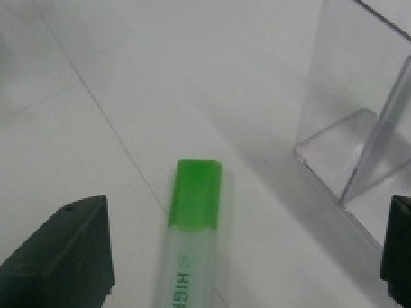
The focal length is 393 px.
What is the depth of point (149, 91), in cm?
24.9
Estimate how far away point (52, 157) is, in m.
0.228
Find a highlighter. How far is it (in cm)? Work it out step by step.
Pixel: (184, 280)
Edges: (159, 284), (210, 289)
Size in pixels = sqrt((210 - 159)**2 + (289 - 284)**2) = 51 px
True size ~ 2.2 cm
Distance = focal length * true size / size in pixels = 393 * 2.2 / 51 = 17.0 cm
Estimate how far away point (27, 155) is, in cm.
22.9
